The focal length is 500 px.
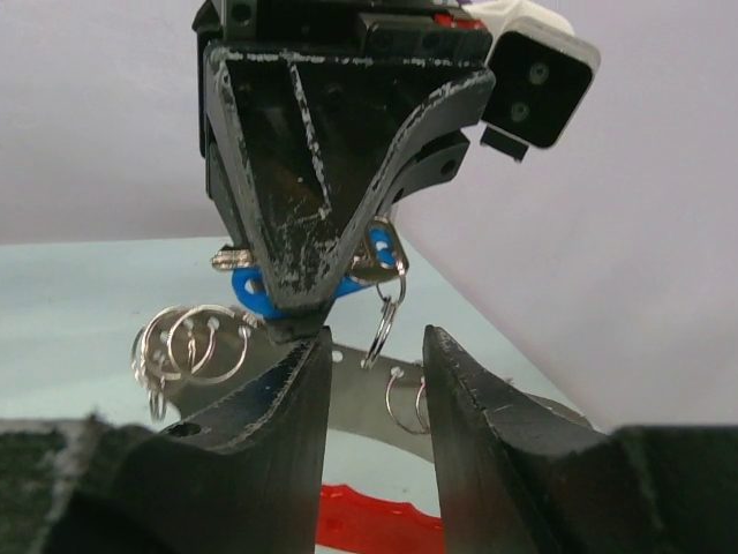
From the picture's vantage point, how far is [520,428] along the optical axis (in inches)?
2.87

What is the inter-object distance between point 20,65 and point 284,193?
660mm

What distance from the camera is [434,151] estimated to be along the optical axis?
0.186 meters

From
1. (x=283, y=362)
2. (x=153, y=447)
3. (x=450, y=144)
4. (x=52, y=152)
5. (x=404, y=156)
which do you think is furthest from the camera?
(x=52, y=152)

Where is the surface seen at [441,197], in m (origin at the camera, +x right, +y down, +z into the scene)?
(0.120, -0.131, 0.822)

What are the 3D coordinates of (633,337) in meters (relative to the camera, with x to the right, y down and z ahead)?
(0.295, 0.067, 0.543)

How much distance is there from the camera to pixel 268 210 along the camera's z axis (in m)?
0.127

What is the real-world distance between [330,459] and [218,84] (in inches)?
15.67

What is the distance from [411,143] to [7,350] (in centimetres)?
51.1

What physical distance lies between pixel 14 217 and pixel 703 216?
2.775 ft

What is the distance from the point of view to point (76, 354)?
505mm

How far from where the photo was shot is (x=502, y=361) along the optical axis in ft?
2.140

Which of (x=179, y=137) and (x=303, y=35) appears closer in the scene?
(x=303, y=35)

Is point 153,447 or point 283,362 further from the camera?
point 283,362

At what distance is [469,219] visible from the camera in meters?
0.762

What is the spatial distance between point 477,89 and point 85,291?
0.568m

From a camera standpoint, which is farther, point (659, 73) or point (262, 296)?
point (659, 73)

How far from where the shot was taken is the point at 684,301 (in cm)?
49.4

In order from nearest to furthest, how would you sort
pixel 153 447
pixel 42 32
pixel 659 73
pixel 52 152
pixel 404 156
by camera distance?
pixel 153 447
pixel 404 156
pixel 659 73
pixel 42 32
pixel 52 152

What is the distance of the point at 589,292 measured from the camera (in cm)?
58.8

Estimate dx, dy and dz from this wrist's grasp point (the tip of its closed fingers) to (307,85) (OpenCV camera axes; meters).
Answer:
(-0.022, -0.077, 0.004)

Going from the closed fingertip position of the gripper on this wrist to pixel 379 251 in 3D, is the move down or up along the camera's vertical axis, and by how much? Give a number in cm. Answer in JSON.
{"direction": "up", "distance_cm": 2.5}

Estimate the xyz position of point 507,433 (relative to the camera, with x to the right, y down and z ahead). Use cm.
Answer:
(2.0, 2.2, 7.0)

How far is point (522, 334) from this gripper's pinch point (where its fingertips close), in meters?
0.577

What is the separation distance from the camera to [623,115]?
0.540 m

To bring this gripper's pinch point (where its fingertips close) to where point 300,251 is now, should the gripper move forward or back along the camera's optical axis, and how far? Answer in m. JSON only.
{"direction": "back", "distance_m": 0.026}

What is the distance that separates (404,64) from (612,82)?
486 millimetres
